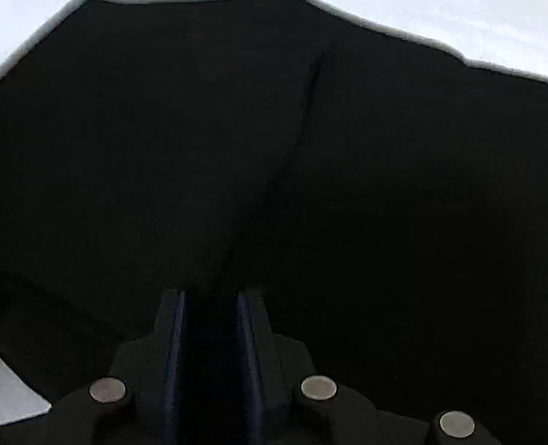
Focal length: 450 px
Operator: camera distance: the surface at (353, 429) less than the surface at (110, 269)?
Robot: yes
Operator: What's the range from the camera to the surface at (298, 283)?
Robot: Estimated at 131 millimeters.
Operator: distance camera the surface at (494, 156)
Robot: 150 millimeters, roughly.
